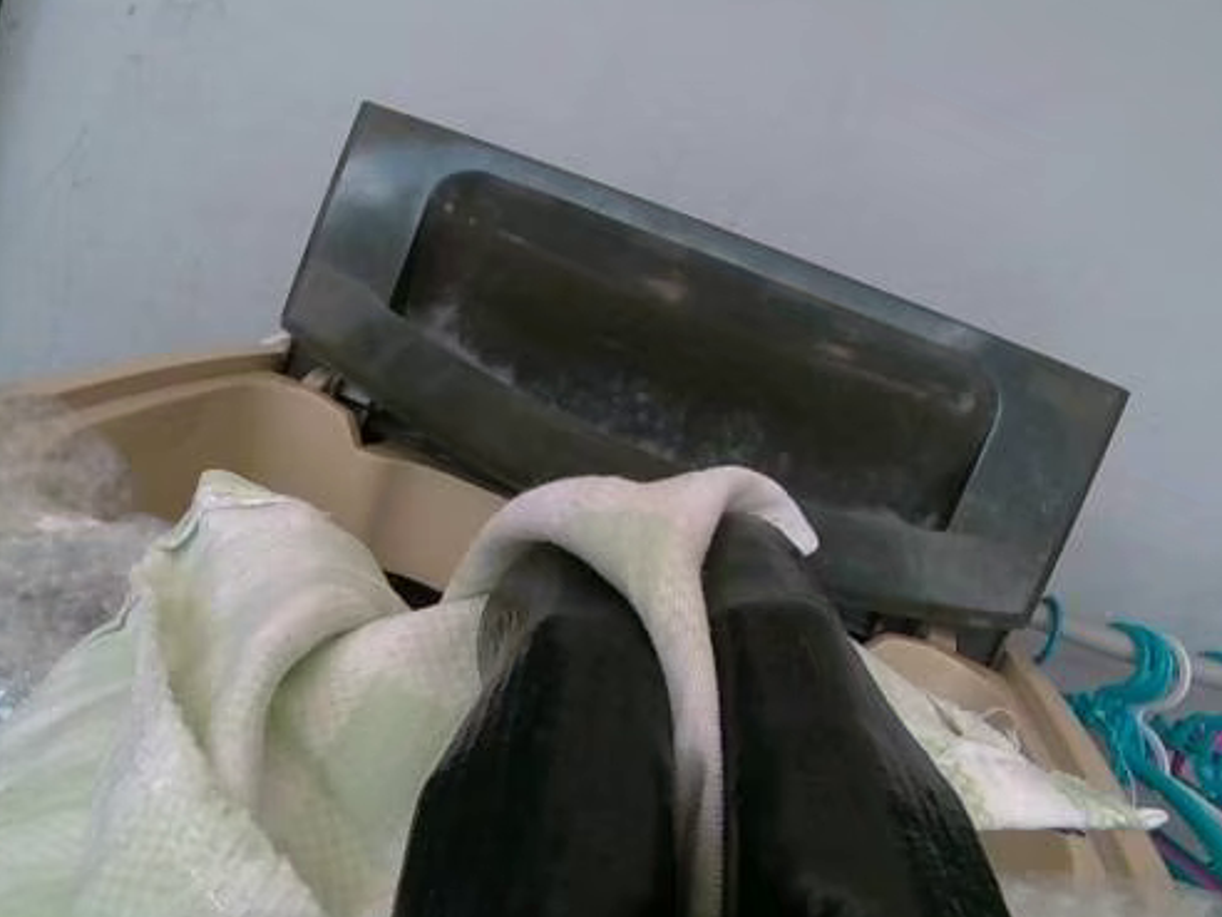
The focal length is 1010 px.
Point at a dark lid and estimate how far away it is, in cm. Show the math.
Location: (537, 324)
Edge pixels: (309, 248), (1070, 527)
Size in the image = sqrt((1070 - 309)^2 + (527 - 248)^2) = 811 px
Physical size: about 44.8 cm
Depth = focal length * physical size / size in the image = 1010 * 44.8 / 811 = 55.8 cm
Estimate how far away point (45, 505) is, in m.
0.300
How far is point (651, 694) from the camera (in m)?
0.065
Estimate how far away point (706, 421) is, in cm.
57.2
